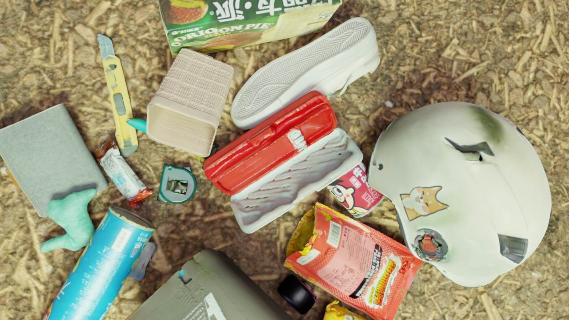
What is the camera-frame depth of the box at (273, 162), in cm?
56.5
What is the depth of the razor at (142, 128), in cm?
59.4
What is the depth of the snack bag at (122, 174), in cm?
57.9
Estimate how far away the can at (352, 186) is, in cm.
62.1
